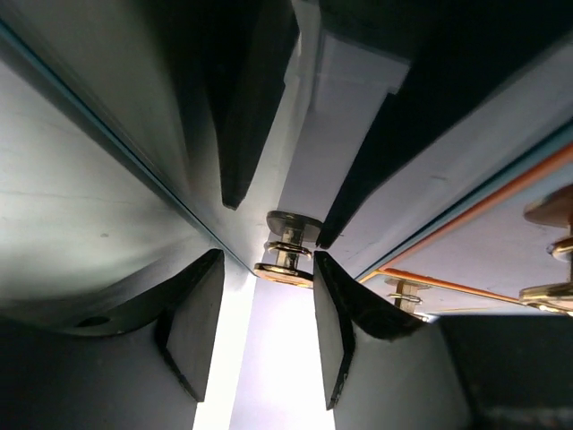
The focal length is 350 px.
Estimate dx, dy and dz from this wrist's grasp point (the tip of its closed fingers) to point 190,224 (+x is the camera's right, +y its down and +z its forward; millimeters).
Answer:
(-33, -14, 1)

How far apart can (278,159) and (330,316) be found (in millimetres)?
46

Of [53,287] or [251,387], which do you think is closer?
[53,287]

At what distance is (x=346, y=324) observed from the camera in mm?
76

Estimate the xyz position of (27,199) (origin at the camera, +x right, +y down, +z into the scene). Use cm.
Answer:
(-4.7, -0.4, 6.5)

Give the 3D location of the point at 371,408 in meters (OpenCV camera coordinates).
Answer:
(0.017, 0.035, 0.064)

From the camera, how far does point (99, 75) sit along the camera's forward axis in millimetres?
61

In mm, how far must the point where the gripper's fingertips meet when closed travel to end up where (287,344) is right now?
310

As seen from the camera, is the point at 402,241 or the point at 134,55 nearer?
the point at 134,55

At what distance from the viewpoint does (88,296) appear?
9.1 cm

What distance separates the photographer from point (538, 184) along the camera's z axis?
0.203ft

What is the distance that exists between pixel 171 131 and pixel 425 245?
0.081 metres

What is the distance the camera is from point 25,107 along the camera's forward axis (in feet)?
0.200

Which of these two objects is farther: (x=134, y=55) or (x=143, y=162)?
(x=143, y=162)

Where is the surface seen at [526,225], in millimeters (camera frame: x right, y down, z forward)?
(55, 2, 78)

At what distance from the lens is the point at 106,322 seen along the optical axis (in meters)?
0.073

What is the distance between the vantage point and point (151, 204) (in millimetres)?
114

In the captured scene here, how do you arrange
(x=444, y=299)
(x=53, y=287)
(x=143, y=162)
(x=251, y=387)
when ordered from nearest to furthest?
(x=53, y=287)
(x=143, y=162)
(x=444, y=299)
(x=251, y=387)

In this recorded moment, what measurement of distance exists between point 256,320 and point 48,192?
36.8 cm

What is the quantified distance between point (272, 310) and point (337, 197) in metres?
0.348

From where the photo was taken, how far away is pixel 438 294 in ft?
0.605

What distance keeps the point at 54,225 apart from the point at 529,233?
106 mm

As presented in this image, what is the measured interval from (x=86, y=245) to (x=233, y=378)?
0.309m

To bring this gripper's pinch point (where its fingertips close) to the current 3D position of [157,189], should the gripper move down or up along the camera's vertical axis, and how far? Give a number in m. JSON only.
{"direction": "up", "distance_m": 0.026}

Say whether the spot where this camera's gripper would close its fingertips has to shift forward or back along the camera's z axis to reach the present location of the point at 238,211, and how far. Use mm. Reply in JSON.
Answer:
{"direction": "back", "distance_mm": 21}

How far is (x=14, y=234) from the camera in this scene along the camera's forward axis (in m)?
0.064

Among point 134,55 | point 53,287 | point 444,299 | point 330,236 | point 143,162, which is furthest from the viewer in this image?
point 444,299
